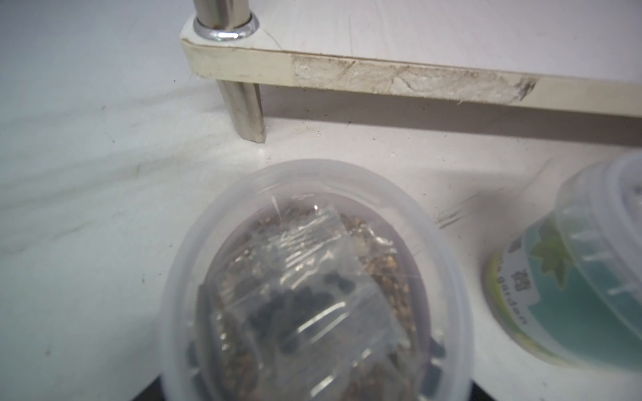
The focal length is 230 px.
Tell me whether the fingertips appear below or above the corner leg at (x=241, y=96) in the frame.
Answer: Below.
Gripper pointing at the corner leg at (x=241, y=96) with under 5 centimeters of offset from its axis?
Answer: no
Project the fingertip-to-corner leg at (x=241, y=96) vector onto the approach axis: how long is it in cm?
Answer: About 7.7 centimeters.
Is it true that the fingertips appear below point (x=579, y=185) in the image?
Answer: Yes.
